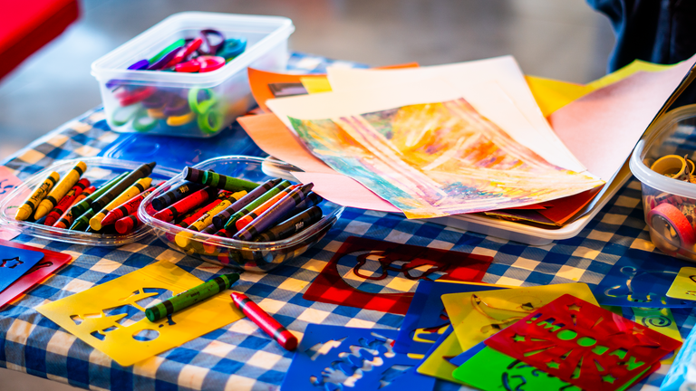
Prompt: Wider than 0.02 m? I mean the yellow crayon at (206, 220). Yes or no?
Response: no

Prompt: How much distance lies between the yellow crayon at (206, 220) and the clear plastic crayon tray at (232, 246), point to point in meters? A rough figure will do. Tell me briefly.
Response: About 0.05 m.

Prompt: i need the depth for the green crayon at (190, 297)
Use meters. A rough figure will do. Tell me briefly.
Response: The depth is 0.60 m.

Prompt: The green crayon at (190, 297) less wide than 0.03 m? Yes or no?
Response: yes

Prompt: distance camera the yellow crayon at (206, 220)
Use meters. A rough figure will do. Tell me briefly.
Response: It's about 0.65 m away.

